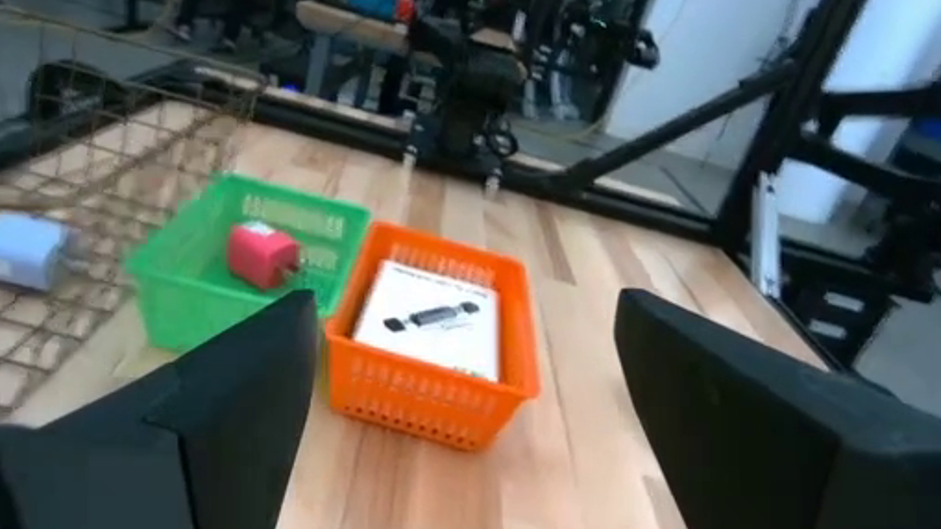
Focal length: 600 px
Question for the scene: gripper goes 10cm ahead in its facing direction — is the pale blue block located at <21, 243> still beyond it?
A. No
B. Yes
B
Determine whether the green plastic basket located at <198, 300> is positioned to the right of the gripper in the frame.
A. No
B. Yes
A
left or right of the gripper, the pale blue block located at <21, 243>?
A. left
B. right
A
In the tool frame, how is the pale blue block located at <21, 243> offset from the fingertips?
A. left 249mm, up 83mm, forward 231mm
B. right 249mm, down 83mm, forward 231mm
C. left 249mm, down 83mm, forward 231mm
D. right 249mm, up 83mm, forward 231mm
C
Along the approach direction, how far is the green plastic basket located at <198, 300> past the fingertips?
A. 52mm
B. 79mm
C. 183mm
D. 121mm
C
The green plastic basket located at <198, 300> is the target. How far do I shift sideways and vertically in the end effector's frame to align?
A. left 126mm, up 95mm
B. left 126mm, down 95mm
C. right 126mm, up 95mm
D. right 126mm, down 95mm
B
